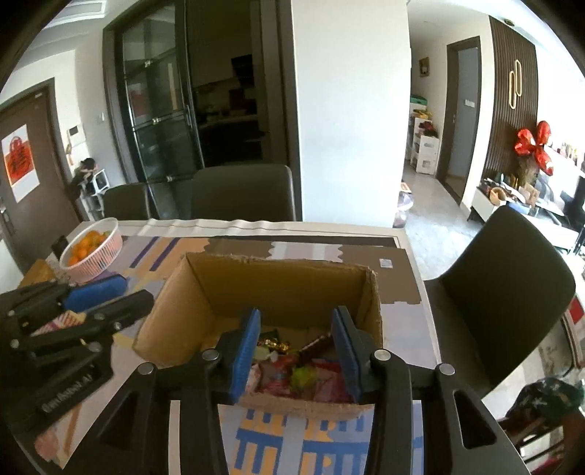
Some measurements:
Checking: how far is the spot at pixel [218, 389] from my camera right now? 62 mm
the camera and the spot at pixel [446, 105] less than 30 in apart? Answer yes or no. no
